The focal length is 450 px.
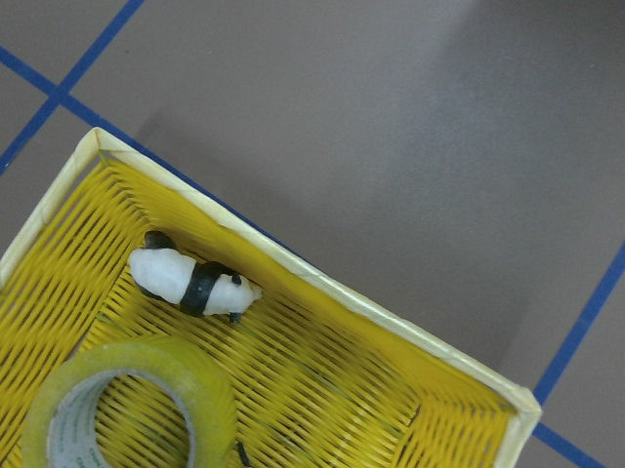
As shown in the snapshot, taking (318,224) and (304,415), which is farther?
(318,224)

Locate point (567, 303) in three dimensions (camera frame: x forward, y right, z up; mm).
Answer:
(313, 177, -50)

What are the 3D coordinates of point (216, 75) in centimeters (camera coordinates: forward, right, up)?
(33.8, -7.2, 11.8)

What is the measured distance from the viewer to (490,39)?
0.341 metres

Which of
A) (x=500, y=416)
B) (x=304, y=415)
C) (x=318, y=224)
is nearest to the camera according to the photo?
(x=500, y=416)

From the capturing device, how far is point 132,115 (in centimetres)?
33.4

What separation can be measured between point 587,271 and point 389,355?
15.9 centimetres

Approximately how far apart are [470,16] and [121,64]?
26.8 cm

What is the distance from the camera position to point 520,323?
1.020 feet

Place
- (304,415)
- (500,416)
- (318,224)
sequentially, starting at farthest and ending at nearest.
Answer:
(318,224), (304,415), (500,416)

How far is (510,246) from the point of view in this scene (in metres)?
0.318

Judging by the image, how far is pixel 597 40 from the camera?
0.340 meters

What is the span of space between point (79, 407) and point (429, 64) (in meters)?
0.331

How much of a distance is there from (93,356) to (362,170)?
210 millimetres

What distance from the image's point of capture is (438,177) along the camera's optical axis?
326mm

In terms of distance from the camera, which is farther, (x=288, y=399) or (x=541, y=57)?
(x=541, y=57)

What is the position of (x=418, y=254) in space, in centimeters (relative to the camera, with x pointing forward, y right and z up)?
(31.8, 7.4, -1.6)

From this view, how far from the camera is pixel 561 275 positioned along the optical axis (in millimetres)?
315

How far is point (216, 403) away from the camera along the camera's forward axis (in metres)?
0.255

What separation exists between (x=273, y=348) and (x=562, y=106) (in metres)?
0.273

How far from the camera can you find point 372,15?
13.55 inches

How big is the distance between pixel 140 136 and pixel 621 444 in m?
0.397
